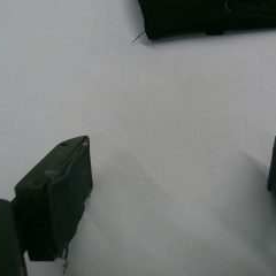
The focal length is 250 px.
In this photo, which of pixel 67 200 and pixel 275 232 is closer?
pixel 67 200

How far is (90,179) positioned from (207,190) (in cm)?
4.8

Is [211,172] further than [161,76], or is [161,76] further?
[161,76]

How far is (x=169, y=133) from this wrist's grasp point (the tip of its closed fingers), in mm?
10

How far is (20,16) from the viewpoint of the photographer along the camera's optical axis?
166 mm

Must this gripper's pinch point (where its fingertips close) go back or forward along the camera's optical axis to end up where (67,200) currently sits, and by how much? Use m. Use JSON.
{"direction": "back", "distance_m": 0.039}

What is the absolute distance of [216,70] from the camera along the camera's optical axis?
0.131m

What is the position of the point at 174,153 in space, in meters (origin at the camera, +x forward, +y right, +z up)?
(0.111, 0.016, -0.007)

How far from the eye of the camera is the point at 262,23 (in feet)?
0.461

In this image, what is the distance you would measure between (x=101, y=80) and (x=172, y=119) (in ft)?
0.143

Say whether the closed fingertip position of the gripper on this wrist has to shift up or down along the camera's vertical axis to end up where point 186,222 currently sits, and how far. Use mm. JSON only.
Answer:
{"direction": "down", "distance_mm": 27}

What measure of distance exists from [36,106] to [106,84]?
3.7 centimetres

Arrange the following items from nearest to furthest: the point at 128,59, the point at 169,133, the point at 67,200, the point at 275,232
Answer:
the point at 67,200, the point at 275,232, the point at 169,133, the point at 128,59

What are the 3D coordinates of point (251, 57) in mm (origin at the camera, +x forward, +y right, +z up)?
(134, 63, 44)

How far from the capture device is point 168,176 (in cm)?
10.7

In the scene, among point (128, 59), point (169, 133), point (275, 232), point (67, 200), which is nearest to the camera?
point (67, 200)

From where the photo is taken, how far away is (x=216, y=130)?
0.115 m

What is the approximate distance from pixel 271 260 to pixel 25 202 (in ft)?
0.281

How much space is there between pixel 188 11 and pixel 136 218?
115mm

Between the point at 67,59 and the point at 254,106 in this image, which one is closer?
the point at 254,106

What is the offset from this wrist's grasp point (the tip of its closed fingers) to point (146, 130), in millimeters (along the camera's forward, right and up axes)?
(7, -14, 10)

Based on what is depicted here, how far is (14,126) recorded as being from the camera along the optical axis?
126 millimetres

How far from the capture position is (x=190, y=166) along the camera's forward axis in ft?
0.354

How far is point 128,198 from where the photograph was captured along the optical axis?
10.4cm

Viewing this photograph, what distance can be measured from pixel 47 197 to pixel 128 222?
0.149 ft

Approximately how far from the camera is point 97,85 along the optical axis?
0.133m

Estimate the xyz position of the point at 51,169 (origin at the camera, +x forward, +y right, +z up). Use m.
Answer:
(0.070, -0.023, -0.009)
